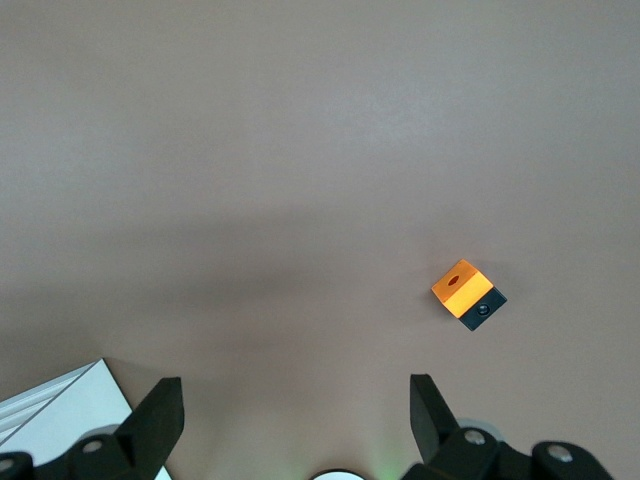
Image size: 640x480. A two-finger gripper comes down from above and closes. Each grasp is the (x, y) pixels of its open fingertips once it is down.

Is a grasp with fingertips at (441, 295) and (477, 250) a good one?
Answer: No

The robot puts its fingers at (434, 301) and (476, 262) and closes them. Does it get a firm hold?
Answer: Yes

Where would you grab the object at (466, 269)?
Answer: [[447, 313], [491, 278]]

